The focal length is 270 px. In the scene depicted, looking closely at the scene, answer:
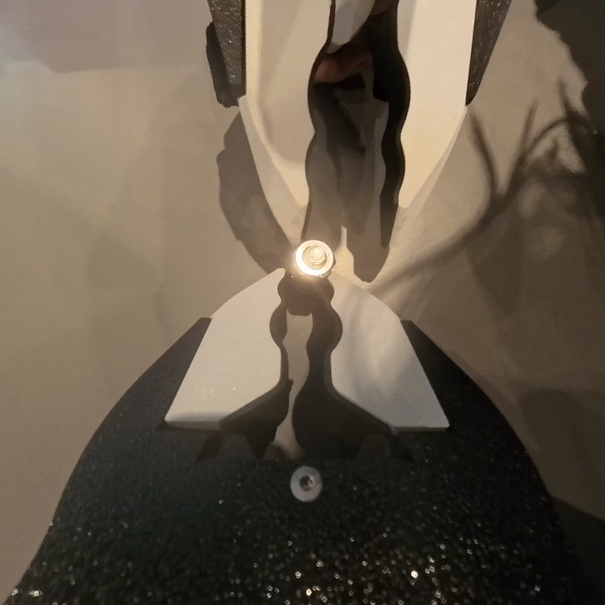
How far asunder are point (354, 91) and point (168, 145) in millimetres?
120

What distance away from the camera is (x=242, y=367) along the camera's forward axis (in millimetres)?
78

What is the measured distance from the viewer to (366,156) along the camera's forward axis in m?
0.16

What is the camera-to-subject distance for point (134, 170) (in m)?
0.16

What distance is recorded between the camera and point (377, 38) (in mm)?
98

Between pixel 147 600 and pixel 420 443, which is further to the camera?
pixel 420 443

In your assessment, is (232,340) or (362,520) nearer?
(362,520)

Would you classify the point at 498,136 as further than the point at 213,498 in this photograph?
Yes

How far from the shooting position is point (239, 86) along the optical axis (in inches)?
3.44

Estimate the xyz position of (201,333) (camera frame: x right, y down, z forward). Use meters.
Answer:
(-0.033, 0.010, 0.089)

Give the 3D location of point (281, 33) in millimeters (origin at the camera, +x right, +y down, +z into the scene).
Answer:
(-7, -85, 83)

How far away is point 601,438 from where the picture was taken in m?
0.14

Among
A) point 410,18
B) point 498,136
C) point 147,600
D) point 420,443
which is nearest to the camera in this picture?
point 147,600

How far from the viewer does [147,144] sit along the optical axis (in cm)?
16.1

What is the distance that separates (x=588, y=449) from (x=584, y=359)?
42 mm

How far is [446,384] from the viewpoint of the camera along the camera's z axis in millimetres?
74

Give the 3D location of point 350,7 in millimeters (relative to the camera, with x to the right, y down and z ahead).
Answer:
(18, -113, 101)

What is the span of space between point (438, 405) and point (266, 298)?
0.07 m

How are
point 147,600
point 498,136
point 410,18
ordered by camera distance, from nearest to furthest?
point 147,600
point 410,18
point 498,136

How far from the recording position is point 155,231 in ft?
0.50

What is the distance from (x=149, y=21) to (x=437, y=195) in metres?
0.22

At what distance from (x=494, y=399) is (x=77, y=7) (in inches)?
13.78

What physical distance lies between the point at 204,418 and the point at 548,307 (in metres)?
0.17
